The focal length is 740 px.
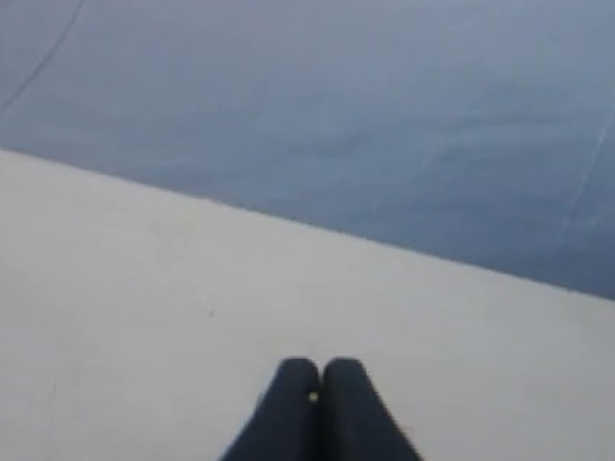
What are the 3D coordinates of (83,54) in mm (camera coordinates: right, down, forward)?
(-220, -173, 730)

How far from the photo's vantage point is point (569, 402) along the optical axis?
0.64 m

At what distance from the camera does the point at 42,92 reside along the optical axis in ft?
2.43

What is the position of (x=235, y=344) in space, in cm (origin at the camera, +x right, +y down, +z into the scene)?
(-5.2, 8.2, 54.0)

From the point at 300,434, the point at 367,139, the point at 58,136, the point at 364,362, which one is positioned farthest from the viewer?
the point at 367,139

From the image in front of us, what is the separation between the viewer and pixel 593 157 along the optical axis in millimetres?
943

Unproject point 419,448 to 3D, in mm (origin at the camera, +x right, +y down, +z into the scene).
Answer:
(78, 152, 522)

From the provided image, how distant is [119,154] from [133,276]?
0.889ft

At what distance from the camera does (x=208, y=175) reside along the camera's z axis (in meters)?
0.83

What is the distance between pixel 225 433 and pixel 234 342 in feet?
0.28

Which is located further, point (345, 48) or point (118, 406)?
point (345, 48)

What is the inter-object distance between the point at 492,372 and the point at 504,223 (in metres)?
0.37

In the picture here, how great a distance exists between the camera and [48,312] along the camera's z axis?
0.50m

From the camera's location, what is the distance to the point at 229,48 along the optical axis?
0.76 m

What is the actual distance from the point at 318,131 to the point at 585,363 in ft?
1.21

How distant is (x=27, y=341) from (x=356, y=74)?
47.6 cm

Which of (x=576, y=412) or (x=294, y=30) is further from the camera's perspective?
(x=294, y=30)

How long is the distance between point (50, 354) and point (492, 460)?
1.030 feet

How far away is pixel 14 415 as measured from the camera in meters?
0.42

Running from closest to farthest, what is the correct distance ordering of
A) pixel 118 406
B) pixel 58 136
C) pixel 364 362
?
1. pixel 118 406
2. pixel 364 362
3. pixel 58 136

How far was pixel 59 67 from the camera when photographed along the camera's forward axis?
28.78 inches

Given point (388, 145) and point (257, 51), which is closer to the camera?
point (257, 51)

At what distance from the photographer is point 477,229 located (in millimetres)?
965
